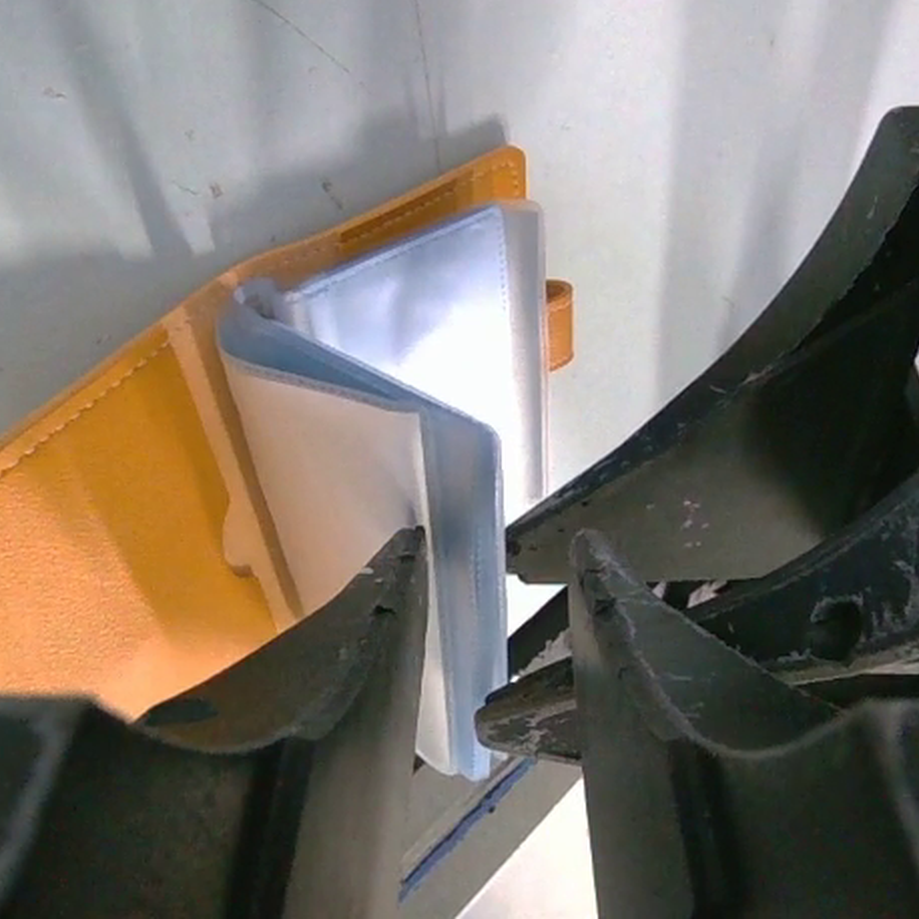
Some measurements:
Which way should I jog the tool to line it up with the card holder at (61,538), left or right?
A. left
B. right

A

